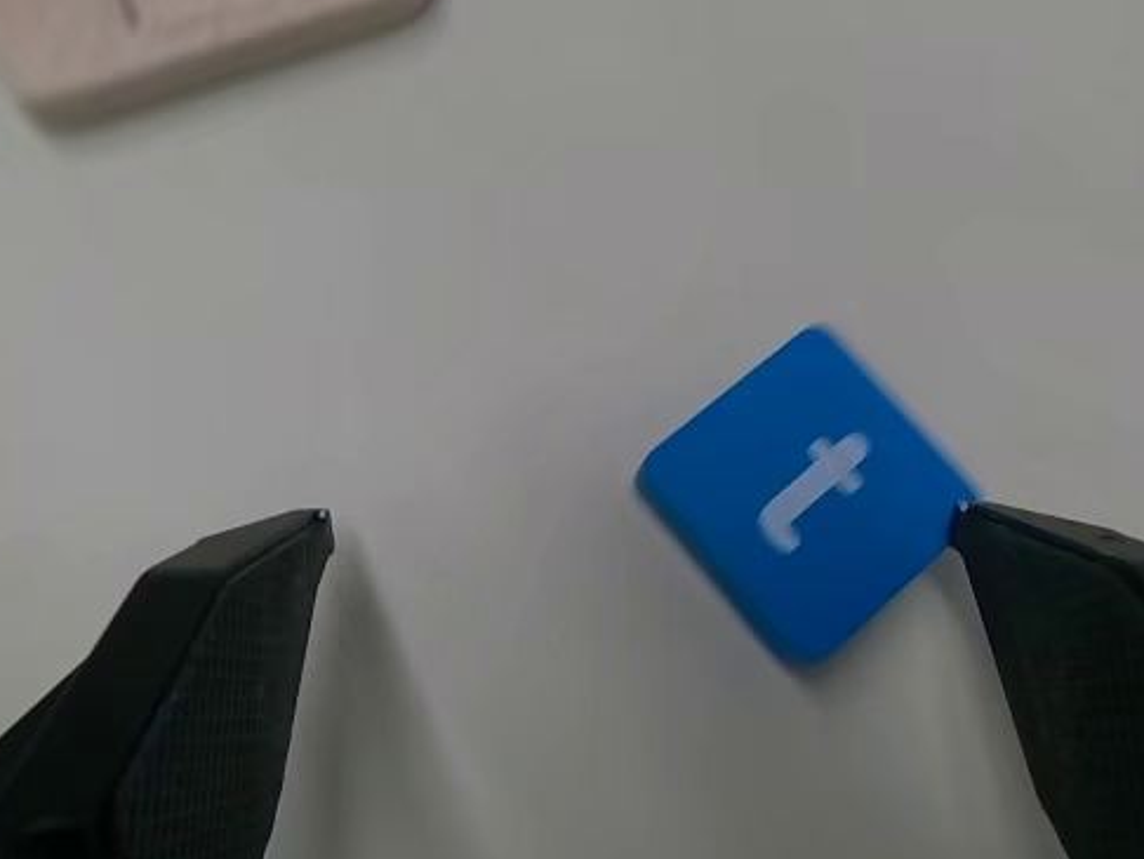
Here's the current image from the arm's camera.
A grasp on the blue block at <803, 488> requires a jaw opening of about 30 millimeters.
